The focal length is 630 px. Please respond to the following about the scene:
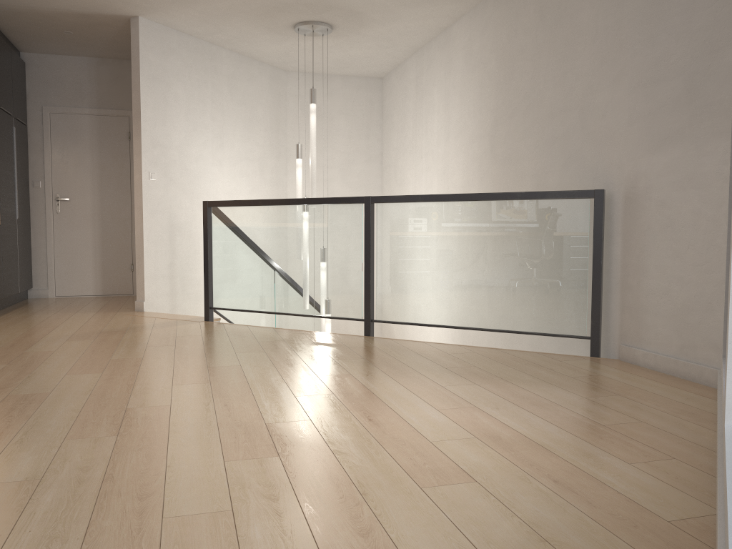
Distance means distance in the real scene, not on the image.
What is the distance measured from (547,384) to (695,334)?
0.80 metres

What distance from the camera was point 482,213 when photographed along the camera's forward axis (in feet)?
13.5

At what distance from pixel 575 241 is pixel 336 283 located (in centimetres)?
173

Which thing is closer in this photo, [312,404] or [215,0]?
[312,404]

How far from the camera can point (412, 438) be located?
7.54 ft

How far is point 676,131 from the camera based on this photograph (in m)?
3.28

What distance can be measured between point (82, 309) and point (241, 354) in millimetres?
2945

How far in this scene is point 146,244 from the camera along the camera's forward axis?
592 centimetres

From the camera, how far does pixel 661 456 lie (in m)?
2.12

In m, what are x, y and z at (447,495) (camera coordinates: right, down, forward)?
(0.23, 0.63, 1.81)

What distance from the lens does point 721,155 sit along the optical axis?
301 centimetres

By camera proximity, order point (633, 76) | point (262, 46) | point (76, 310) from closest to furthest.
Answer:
point (633, 76) < point (76, 310) < point (262, 46)

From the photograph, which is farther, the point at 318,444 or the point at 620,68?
the point at 620,68

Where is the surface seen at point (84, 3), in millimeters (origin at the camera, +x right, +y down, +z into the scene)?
(-2418, -2325, 5448)

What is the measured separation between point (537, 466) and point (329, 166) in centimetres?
631

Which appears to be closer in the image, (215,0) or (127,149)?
(215,0)

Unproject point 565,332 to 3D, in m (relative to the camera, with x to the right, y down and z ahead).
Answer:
(1.23, 0.36, 3.91)

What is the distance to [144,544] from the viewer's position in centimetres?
152

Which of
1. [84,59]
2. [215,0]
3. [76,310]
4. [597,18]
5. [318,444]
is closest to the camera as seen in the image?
[318,444]

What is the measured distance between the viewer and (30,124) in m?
6.99

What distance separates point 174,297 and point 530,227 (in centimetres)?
373

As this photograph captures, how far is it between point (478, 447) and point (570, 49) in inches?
119

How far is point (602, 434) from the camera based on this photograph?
2354mm
